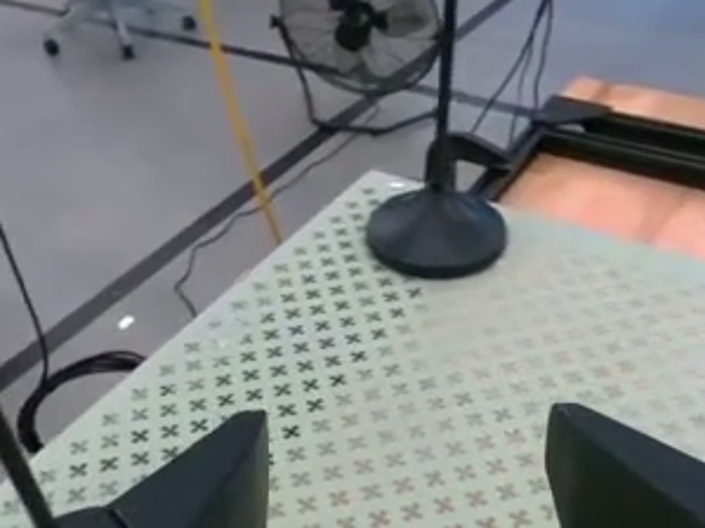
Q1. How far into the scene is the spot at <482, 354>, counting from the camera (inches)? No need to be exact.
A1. The depth is 12 inches.

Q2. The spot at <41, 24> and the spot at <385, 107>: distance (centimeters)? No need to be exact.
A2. Looks like 189 centimeters.

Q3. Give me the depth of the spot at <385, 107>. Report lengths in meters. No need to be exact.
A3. That's 2.77 meters.

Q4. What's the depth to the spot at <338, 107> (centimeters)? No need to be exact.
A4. 279 centimeters or so.

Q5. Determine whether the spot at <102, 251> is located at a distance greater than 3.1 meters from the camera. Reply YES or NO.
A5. NO.

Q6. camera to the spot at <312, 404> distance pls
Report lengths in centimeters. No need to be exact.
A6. 30 centimeters or so.

